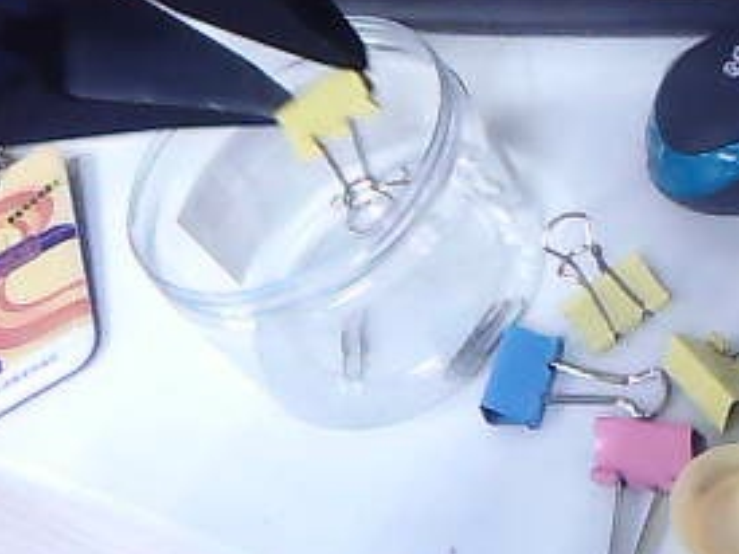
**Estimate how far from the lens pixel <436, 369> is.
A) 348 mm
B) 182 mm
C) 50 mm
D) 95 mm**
A) 348 mm

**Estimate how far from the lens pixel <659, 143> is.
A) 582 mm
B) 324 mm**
B) 324 mm

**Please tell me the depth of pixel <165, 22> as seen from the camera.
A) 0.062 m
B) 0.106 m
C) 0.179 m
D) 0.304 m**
D) 0.304 m

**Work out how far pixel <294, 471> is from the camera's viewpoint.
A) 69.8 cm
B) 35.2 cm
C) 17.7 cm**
B) 35.2 cm

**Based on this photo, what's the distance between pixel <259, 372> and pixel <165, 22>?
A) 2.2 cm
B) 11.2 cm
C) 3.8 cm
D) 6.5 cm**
B) 11.2 cm

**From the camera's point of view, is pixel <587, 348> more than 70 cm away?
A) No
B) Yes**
A) No

